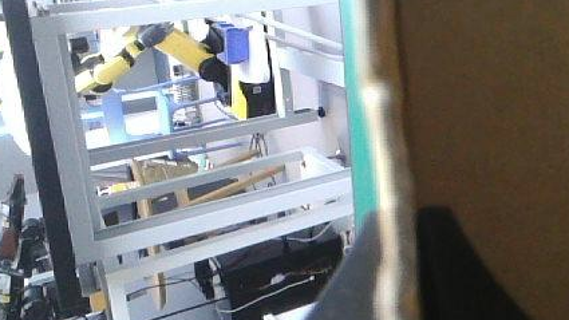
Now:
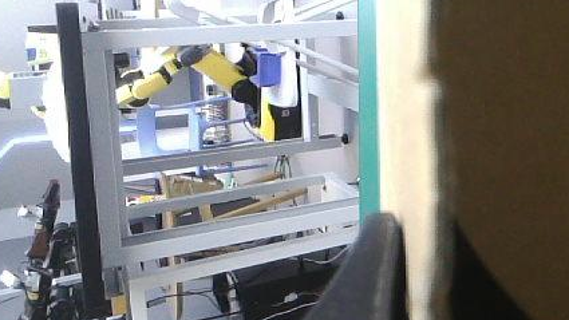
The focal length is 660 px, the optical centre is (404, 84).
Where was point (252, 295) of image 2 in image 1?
[237, 279]
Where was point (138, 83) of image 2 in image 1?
[99, 68]
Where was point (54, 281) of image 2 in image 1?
[26, 282]
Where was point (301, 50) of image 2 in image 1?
[269, 23]
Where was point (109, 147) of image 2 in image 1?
[71, 137]
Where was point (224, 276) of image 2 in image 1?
[206, 262]
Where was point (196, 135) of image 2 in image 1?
[165, 118]
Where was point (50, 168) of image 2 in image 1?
[11, 161]
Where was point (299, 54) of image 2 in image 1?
[267, 27]
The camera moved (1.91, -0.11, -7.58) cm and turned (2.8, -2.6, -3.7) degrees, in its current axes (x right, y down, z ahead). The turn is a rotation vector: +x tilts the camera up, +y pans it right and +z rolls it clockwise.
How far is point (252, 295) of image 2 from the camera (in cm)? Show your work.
Match in image 1: (237, 279)
Lens distortion: small
With the camera's turn undone = (237, 279) rotated by (-2.8, 2.6, 3.7) degrees = (253, 302)
Parallax in y = 302 - 295 = 7 px, too small to triangulate
Depth by eye: about 210.4 cm
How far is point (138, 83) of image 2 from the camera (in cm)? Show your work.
Match in image 1: (99, 68)
Lens distortion: small
With the camera's turn undone = (99, 68) rotated by (-2.8, 2.6, 3.7) degrees = (135, 82)
Parallax in x = 135 - 138 = -3 px, too small to triangulate
Depth by eye: about 442.2 cm
